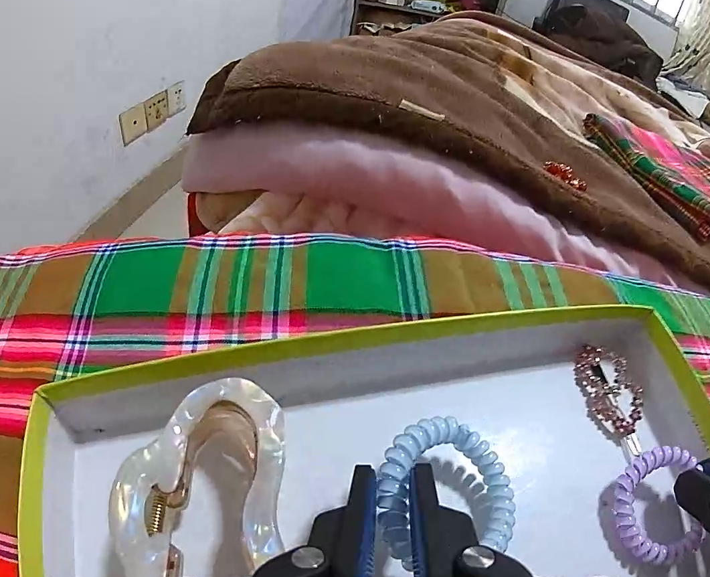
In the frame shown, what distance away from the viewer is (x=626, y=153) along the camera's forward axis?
0.496 meters

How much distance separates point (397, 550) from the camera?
107mm

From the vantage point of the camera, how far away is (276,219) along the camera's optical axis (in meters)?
0.370

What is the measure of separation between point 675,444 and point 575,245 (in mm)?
227

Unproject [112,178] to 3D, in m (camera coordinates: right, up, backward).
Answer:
(-0.613, 0.307, -0.894)

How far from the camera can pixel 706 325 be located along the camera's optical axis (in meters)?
0.220

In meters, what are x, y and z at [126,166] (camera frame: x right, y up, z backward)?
(-0.592, 0.344, -0.926)

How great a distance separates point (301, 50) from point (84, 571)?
17.64 inches

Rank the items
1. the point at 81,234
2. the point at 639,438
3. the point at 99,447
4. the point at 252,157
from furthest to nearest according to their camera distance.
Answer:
the point at 81,234 → the point at 252,157 → the point at 639,438 → the point at 99,447

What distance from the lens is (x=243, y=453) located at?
137 mm

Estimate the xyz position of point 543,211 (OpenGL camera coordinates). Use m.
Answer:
(0.167, 0.076, -0.343)

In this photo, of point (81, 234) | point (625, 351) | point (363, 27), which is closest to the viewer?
point (625, 351)

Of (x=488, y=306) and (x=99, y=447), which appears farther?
(x=488, y=306)

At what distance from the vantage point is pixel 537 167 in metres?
0.357

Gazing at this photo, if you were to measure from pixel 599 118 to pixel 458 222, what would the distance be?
419 mm

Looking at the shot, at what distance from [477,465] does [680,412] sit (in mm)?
118

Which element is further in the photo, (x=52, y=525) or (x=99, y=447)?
(x=99, y=447)

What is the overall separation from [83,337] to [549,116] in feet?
2.023

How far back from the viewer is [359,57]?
0.384 metres

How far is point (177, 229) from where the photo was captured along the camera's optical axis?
100.1cm

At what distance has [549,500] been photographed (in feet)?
0.429

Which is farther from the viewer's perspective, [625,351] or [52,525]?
[625,351]

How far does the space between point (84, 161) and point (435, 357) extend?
982mm
